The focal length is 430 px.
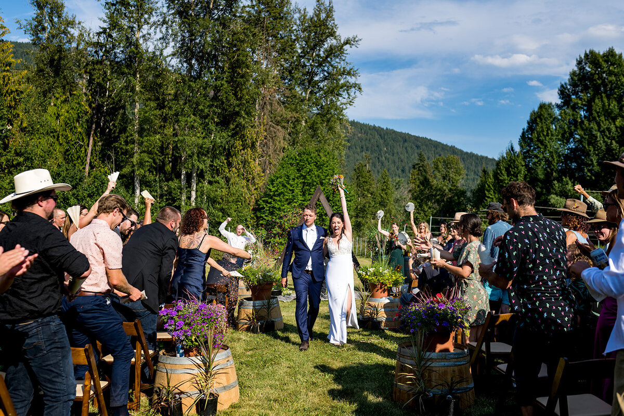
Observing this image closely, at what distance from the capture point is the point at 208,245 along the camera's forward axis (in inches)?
240

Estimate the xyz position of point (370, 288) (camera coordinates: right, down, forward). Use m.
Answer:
(1.13, 1.55, 8.27)

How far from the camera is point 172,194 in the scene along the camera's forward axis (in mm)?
23109

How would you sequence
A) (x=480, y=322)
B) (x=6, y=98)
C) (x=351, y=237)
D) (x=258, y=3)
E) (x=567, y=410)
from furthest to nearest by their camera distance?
(x=258, y=3), (x=6, y=98), (x=351, y=237), (x=480, y=322), (x=567, y=410)

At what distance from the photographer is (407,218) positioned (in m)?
45.3

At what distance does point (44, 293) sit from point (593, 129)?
107 feet

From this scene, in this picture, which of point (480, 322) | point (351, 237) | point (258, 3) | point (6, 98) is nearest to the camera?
point (480, 322)

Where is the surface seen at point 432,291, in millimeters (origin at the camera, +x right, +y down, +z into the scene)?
(1800, 1248, 6414)

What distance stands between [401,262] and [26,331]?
26.7 ft

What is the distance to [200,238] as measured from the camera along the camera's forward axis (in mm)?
6191

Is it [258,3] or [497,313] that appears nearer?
[497,313]

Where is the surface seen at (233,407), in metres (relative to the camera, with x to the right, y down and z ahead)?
(-0.83, 2.09, 4.50)

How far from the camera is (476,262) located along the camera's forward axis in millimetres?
5172

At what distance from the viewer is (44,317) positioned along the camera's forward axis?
306 cm

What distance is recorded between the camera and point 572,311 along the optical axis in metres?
3.43

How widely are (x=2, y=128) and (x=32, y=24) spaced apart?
416 inches

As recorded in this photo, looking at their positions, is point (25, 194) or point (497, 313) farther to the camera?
point (497, 313)

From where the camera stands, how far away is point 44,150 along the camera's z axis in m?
22.9

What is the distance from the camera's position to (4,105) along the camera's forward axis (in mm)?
20312

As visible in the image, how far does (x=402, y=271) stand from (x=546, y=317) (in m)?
7.07

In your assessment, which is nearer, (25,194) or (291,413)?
(25,194)

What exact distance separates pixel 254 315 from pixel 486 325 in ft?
14.8

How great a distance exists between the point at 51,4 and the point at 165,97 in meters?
11.7
